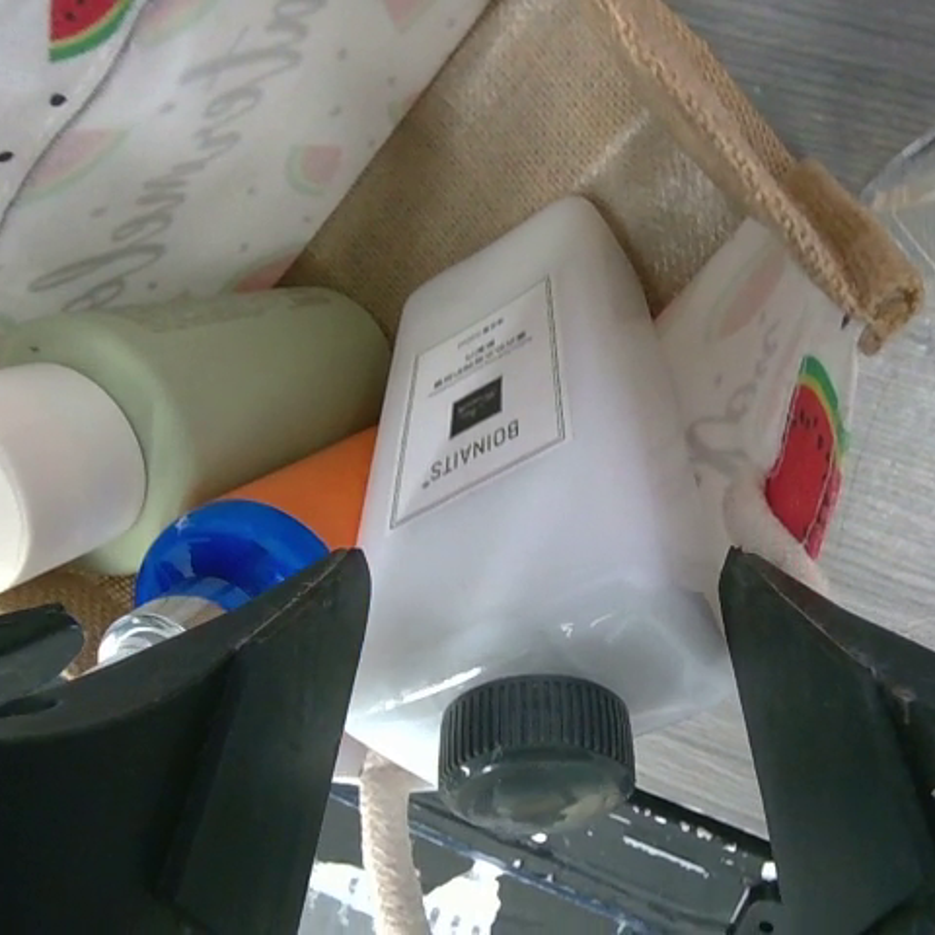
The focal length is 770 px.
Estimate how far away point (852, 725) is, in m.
0.086
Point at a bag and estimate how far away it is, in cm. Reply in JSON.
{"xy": [597, 98], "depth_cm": 24.8}
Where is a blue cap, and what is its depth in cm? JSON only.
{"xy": [234, 550], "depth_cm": 17.0}
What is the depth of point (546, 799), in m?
0.130
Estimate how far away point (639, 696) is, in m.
0.135
